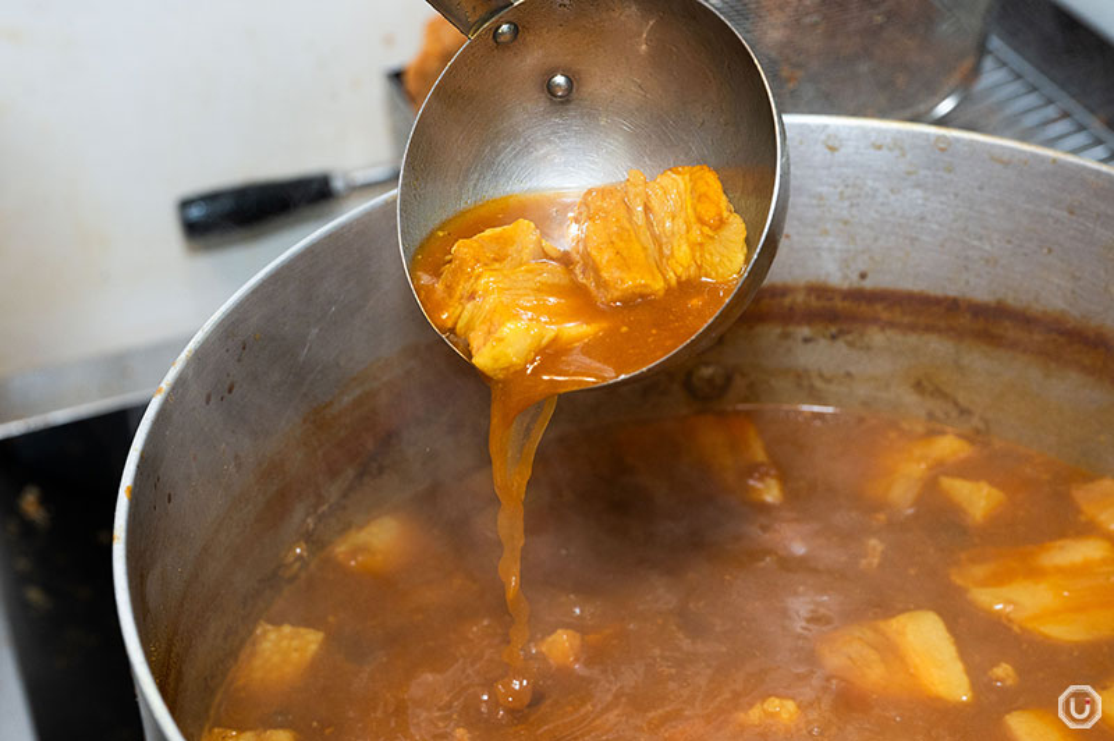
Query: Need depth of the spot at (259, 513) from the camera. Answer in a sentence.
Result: It's 95.7 cm away.
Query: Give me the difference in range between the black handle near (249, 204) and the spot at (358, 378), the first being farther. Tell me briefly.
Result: Something like 28.2 cm.
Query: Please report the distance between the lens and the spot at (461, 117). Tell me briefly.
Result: Depth: 91.5 cm.
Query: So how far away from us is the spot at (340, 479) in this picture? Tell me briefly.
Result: 101.5 cm, roughly.
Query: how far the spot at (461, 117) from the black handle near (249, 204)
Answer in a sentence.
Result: They're about 39.7 cm apart.
